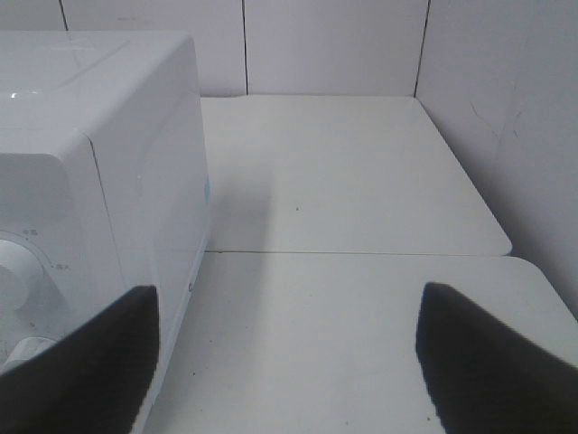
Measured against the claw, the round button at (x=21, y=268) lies left.
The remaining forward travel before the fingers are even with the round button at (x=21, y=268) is 4.5 inches.
